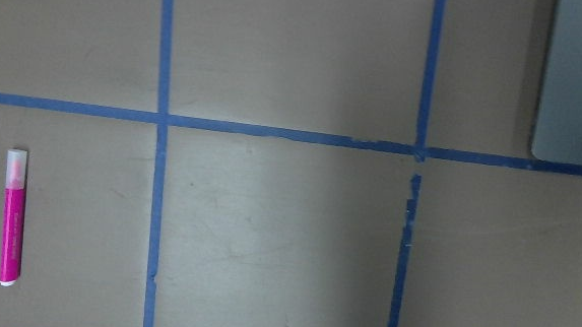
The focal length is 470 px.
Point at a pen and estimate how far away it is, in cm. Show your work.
Location: (13, 217)
Endpoints: (9, 285), (18, 149)
Span in the image = √((18 − 9)² + (285 − 149)²) = 136 px
Actual span ≈ 13.4 cm
Distance from the camera = focal length × actual span ÷ span in the image = 470 × 13.4 ÷ 136 = 46.3 cm
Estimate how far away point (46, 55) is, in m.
0.428
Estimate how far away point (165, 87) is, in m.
0.433
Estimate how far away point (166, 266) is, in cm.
46.3
